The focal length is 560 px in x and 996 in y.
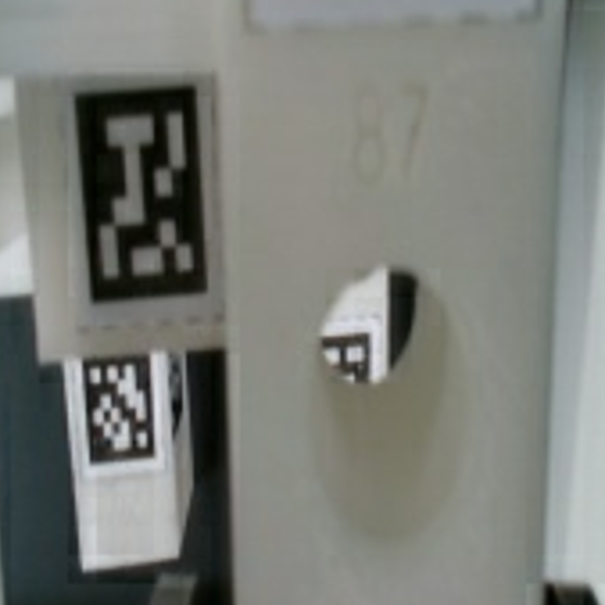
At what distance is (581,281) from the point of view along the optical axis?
0.568 ft

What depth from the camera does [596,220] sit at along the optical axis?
165 mm

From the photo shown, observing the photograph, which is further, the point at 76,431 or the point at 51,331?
the point at 76,431

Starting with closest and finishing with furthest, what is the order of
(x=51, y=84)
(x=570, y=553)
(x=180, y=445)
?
(x=51, y=84)
(x=570, y=553)
(x=180, y=445)

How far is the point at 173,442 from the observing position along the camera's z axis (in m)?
0.193

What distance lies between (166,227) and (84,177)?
0.049 feet

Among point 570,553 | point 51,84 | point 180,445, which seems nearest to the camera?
point 51,84

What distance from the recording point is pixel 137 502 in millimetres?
194

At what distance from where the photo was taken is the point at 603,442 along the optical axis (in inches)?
6.85

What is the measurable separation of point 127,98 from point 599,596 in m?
0.169

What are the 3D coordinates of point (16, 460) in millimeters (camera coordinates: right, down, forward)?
(-105, 33, 213)

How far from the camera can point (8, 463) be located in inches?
8.41

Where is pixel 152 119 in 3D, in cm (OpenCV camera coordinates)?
(-2.6, -1.8, 10.0)

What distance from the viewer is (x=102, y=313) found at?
0.348 ft

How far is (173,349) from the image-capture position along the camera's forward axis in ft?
0.348

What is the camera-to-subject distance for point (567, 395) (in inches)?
7.12

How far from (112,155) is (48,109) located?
1.2 cm

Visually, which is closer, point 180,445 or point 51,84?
point 51,84

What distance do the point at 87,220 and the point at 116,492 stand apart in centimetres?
10.3

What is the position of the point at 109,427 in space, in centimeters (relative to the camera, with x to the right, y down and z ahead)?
(-6.4, 2.3, 19.0)

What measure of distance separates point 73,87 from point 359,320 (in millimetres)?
115

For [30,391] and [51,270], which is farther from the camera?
[30,391]

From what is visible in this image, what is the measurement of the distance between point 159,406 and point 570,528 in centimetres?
13.6
